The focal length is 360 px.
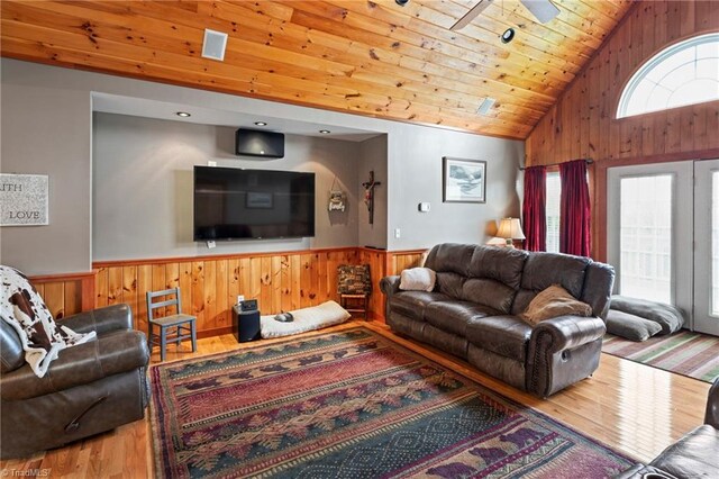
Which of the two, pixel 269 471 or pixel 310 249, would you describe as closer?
pixel 269 471

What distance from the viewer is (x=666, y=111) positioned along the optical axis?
4.45m

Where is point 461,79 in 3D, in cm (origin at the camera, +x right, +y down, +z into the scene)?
(126, -199, 448)

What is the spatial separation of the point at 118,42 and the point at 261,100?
131 cm

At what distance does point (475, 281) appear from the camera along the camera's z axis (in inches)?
158

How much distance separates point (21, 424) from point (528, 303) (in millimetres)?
3867

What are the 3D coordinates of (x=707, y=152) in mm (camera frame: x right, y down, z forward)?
(3987, -998, 4133)

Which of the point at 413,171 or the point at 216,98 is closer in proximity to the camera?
the point at 216,98

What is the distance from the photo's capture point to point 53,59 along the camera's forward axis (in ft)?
9.64

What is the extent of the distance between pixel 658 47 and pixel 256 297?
595 cm

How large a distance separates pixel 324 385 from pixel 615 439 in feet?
6.76

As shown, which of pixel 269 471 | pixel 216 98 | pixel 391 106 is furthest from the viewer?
pixel 391 106

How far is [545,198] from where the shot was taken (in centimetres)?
580

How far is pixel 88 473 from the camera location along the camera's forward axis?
2.00 meters

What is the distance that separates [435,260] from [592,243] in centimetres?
247

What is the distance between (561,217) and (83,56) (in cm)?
600

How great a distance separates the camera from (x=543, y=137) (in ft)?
19.1

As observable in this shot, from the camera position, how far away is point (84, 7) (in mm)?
2672

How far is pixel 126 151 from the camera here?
152 inches

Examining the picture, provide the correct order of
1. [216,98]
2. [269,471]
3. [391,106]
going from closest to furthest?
1. [269,471]
2. [216,98]
3. [391,106]

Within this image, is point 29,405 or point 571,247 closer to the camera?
point 29,405

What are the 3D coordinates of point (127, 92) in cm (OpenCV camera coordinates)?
(-209, -132, 325)

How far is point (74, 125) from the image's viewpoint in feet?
10.0
